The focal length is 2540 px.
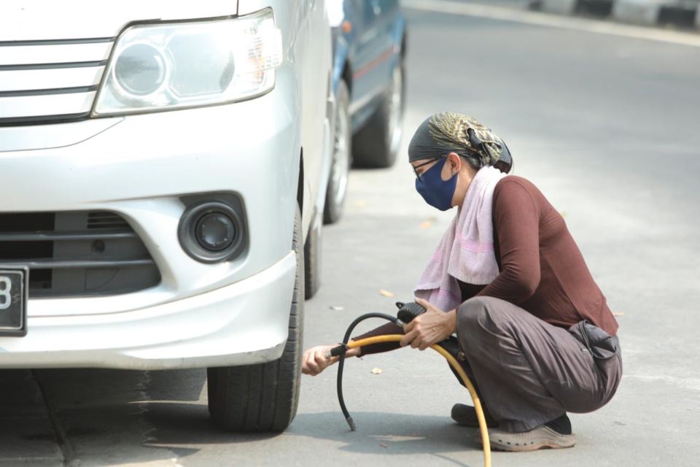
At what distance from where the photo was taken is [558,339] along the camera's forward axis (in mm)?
7199

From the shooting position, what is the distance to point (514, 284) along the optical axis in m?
7.00

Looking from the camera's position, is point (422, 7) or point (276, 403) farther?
point (422, 7)

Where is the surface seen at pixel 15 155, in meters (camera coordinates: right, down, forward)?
(-0.83, -0.20, 6.34)

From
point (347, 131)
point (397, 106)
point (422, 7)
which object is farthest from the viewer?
point (422, 7)

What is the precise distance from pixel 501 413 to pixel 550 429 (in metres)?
0.18

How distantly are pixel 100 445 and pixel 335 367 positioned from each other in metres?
2.00

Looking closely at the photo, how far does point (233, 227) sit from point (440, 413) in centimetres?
178

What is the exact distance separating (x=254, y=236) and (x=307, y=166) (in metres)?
1.56

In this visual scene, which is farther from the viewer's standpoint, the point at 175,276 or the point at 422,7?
the point at 422,7

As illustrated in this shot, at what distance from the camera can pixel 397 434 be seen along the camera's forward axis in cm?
776

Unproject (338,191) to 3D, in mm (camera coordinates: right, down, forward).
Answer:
(-65, -239, 14516)

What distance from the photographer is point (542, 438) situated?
7418 millimetres

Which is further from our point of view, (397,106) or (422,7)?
(422,7)

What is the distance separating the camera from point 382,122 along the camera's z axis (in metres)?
17.6

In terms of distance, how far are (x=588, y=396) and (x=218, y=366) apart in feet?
3.54

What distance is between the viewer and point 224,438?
7.50 m

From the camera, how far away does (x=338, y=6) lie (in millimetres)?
11820

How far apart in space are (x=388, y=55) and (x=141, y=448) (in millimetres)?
9831

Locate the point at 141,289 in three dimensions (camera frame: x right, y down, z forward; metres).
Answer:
(-0.54, 0.14, 6.59)

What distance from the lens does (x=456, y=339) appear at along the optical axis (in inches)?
297

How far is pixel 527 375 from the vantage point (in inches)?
282

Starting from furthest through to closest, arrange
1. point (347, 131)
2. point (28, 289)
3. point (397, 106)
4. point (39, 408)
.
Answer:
point (397, 106) > point (347, 131) > point (39, 408) > point (28, 289)
